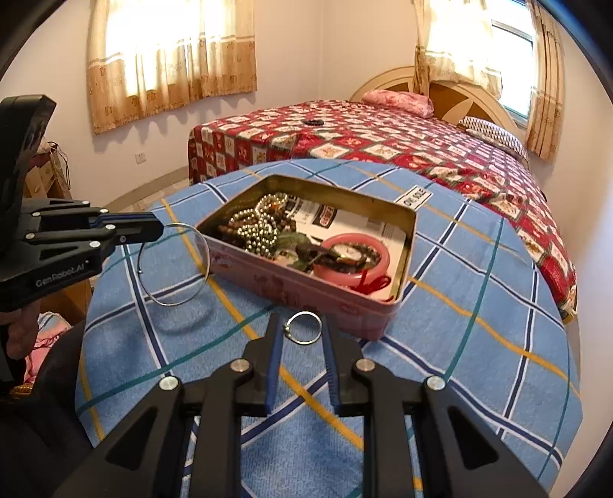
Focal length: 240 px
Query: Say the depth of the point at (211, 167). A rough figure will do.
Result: Maybe 1.02 metres.
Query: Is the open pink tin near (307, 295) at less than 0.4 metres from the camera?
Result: Yes
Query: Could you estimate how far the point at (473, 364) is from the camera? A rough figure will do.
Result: Looks like 0.14 metres.
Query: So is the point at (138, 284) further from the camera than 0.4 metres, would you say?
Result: No
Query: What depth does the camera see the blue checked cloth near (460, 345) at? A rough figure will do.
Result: Approximately 0.16 metres.
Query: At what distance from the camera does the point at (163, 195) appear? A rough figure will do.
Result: Looks like 1.65 metres.
